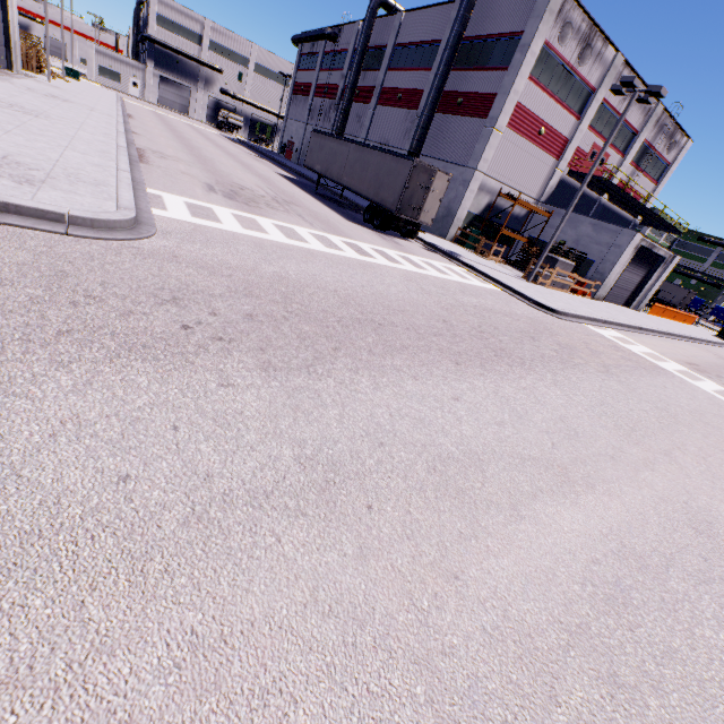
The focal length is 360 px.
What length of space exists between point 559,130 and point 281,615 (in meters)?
33.9

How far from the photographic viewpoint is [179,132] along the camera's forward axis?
31.7 m

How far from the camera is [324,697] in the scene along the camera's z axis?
211cm

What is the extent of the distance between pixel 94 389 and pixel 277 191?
19.7m

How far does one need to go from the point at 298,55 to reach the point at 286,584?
6417 centimetres

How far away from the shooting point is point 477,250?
994 inches

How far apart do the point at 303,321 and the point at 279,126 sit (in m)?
85.3

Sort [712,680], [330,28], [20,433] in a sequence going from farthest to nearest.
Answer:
[330,28] → [712,680] → [20,433]

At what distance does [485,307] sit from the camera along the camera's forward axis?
12859 millimetres

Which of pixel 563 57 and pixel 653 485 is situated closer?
pixel 653 485

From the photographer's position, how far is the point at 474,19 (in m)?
25.3

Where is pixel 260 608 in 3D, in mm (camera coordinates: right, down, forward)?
(-670, 1629, 2396)

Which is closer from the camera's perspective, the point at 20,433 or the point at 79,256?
the point at 20,433

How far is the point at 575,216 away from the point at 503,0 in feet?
48.2

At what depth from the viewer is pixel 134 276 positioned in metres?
5.80

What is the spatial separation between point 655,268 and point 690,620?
33.5 m

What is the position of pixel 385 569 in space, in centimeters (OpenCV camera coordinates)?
(19, 168, 293)

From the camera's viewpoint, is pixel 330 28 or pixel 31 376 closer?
pixel 31 376

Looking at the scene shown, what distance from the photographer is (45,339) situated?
388cm

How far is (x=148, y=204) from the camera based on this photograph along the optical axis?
368 inches

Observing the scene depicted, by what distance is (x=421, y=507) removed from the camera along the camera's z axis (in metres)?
3.64

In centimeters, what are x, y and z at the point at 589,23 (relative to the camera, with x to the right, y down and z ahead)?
(1440, -2141, 2288)

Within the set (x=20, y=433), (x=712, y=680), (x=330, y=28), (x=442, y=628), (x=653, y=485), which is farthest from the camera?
(x=330, y=28)
